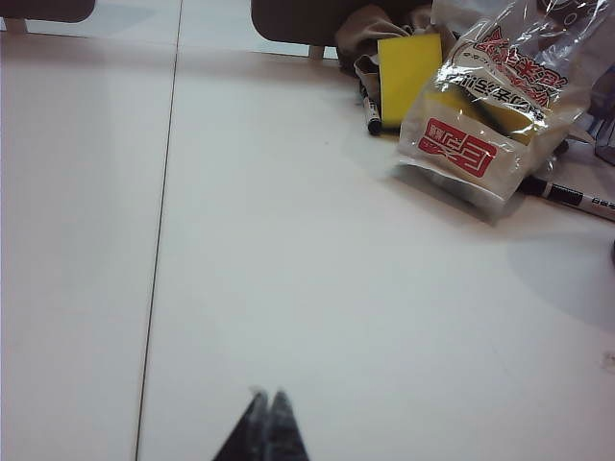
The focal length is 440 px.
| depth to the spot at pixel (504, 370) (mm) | 255 |
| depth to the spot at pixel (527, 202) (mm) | 420 |
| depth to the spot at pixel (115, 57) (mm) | 553 |
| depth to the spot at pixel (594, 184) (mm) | 466 |
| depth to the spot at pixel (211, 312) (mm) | 257 |
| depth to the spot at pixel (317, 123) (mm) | 492 |
